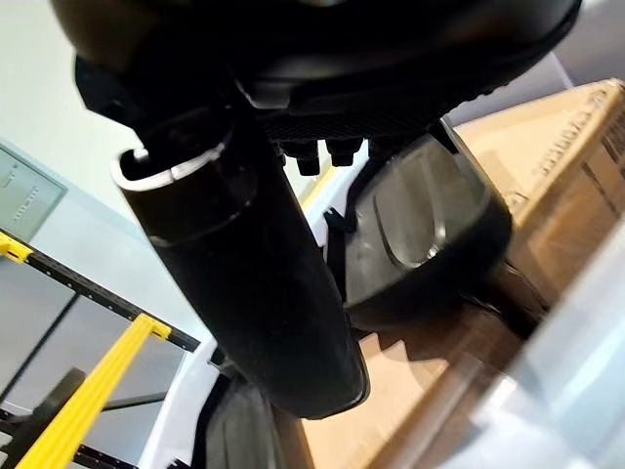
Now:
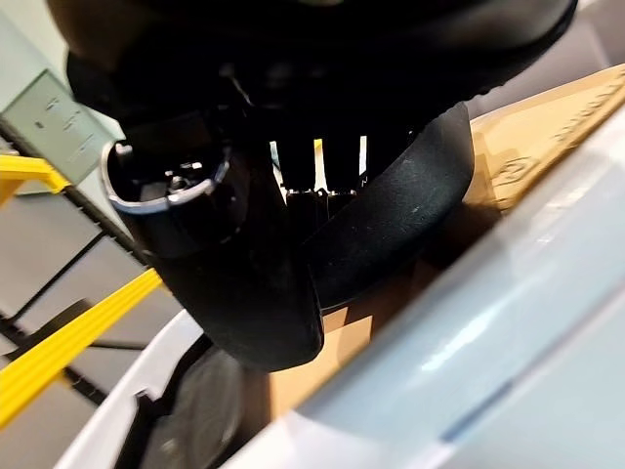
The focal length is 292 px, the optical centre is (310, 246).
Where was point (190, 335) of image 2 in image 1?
[202, 386]
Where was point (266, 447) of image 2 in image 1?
out of view
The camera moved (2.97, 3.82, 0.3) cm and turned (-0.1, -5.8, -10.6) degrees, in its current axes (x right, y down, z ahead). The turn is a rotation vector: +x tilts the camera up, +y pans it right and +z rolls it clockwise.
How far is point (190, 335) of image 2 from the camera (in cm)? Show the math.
In image 1: (202, 386)
Lens distortion: small
Corrected for the turn = (202, 386) rotated by (0.1, 5.8, 10.6) degrees = (212, 362)
Shift in y = 362 - 335 = 27 px
Pixels from centre = 362 - 246 = 116 px
Depth = (focal length * move down - pixels from centre * move ahead) / shift = (292 * 3.82 - 116 * 0.3) / 27 = (1115.44 - 34.8) / 27 = 1080.64 / 27 = 40.0 cm
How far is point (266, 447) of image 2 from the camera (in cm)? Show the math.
In image 1: out of view, so can't triangulate
Depth by eye ~ 6.2 cm
